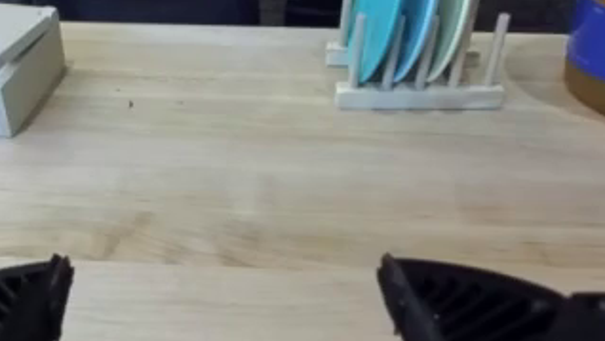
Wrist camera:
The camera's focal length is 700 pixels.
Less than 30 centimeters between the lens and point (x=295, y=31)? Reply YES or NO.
NO
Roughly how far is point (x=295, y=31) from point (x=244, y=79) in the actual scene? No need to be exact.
0.09 meters
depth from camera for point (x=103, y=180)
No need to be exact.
0.43 meters
